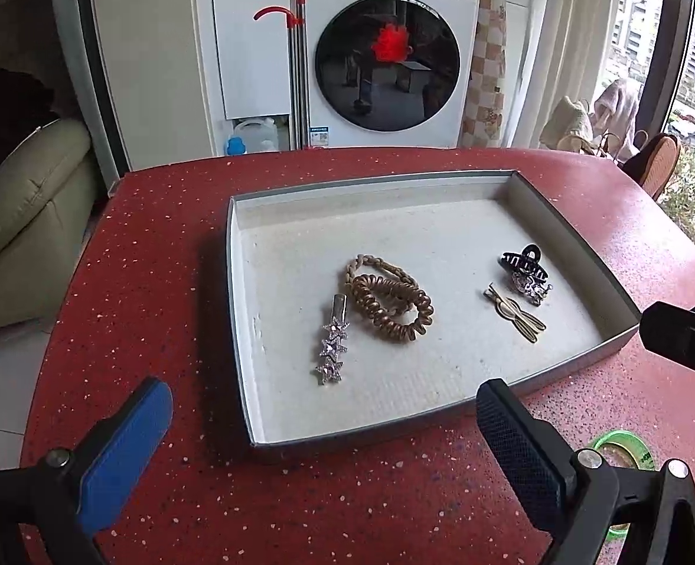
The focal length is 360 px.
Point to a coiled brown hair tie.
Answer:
(393, 309)

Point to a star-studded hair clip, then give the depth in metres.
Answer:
(332, 347), 0.228 metres

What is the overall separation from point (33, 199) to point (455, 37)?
129.1 cm

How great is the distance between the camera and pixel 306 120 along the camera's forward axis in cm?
102.0

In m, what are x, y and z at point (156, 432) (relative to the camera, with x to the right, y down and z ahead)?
(-0.056, 0.046, 0.092)

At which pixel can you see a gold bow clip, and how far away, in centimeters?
(517, 312), 25.3 centimeters

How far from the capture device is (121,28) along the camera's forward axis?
0.58m

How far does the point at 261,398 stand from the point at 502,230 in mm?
262

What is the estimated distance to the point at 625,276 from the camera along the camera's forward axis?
0.30m

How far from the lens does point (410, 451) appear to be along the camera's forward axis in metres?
0.19

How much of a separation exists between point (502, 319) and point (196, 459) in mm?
227

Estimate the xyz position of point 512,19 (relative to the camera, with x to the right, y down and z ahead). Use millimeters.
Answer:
(680, -1031, 1059)

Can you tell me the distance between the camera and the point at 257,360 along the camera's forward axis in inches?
8.83

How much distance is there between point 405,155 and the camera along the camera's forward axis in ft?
1.40

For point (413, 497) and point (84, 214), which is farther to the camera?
point (84, 214)

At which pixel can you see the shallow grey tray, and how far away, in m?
(240, 321), 0.222 m

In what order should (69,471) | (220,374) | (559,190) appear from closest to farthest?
1. (69,471)
2. (220,374)
3. (559,190)

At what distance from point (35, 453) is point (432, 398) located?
0.27m

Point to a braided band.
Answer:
(366, 268)

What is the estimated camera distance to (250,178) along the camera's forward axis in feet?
1.24

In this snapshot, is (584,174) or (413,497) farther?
(584,174)

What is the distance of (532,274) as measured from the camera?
27.2cm
